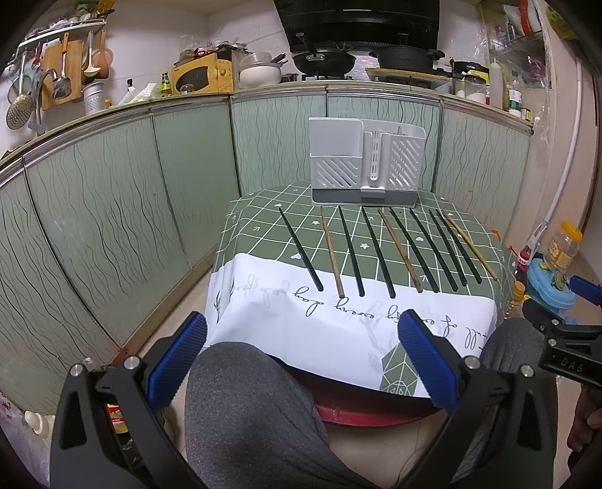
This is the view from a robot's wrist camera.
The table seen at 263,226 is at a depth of 16.7 in.
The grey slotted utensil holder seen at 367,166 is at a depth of 17.1 in.
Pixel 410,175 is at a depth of 17.0 in.
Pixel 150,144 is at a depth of 22.4 in.
